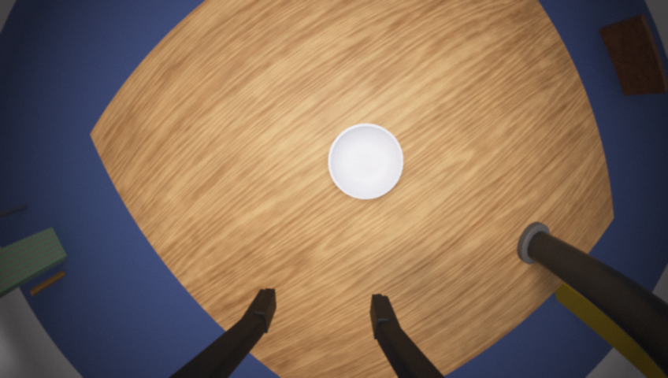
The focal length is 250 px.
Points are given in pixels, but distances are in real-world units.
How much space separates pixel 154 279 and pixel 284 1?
1.461 metres

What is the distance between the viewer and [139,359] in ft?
4.132

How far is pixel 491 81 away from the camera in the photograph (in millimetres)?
358

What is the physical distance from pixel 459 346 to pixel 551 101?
0.576 m

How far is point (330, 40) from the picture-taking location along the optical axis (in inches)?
13.71

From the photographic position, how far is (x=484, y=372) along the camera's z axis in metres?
1.273

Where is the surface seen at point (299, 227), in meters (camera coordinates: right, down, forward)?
(-0.055, 0.063, 0.402)

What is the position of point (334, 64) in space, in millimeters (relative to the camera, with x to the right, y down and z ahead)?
(1, -190, 356)

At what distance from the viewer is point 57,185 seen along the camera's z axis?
1004 mm

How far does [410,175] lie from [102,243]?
1737 mm

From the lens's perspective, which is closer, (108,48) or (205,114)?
(205,114)

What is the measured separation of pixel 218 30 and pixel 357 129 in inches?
11.64

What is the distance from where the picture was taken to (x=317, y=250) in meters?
0.409

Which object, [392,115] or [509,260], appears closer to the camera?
[392,115]

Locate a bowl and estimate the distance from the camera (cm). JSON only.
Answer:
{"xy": [365, 161], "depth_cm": 37.9}

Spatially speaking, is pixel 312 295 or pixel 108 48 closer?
pixel 312 295

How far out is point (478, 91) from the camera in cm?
36.2

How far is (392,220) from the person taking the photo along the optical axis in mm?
401
